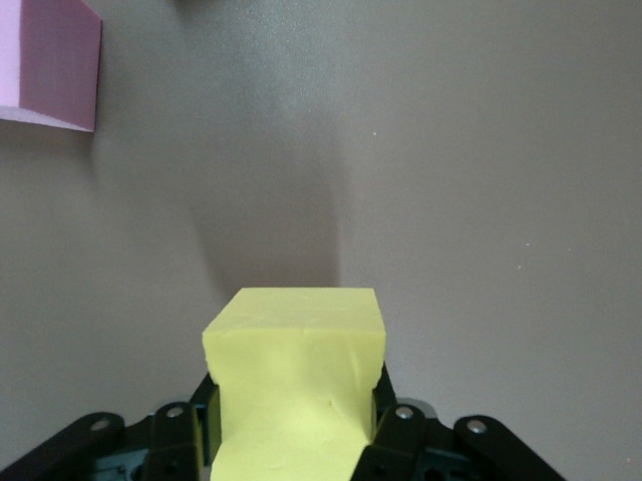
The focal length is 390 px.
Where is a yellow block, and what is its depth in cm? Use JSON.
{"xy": [295, 353], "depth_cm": 13.1}
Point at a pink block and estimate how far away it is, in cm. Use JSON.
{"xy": [50, 37], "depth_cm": 17.0}
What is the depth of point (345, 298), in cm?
16.0
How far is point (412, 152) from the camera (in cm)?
23.1
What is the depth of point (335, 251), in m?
0.23
